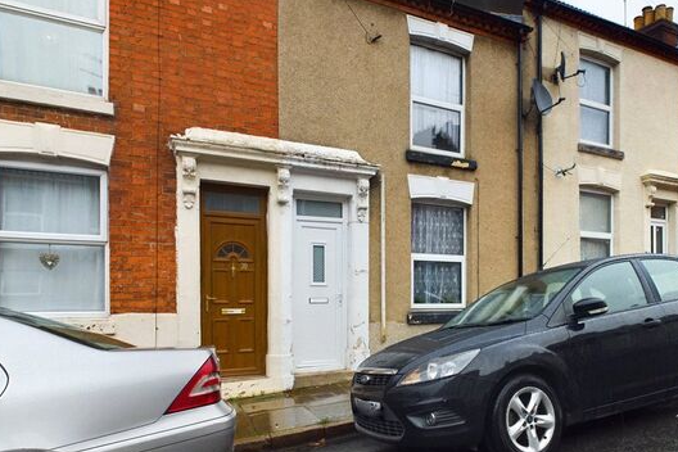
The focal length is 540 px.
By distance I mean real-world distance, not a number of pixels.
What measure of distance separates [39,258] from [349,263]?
356 cm

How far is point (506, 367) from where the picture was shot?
3796mm

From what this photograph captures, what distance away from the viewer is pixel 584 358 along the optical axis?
160 inches

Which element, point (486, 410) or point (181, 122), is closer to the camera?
point (486, 410)

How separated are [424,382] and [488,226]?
16.6 feet

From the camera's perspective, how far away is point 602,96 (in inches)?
393

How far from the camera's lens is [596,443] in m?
4.07

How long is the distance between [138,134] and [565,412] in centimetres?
539

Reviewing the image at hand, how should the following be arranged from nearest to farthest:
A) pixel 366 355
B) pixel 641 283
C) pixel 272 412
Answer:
pixel 641 283
pixel 272 412
pixel 366 355

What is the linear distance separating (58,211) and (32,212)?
0.23 meters

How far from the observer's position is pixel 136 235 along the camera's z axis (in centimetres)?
640

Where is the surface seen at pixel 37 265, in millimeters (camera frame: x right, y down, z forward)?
(-3143, 444, 6131)

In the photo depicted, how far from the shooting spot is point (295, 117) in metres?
7.36

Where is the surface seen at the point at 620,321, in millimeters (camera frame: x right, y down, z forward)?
(2408, 814, 4272)

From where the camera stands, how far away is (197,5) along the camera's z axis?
7.01 m

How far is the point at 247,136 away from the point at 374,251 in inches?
88.6

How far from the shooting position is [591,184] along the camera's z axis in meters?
9.32

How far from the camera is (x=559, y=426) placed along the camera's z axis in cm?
387

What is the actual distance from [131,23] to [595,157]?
25.1 feet

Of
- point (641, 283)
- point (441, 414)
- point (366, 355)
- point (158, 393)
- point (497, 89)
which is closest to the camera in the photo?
point (158, 393)

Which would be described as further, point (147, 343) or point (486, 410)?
point (147, 343)

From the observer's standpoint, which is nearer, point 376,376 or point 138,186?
point 376,376

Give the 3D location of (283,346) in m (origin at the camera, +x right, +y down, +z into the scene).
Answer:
(-0.67, 1.54, 6.85)
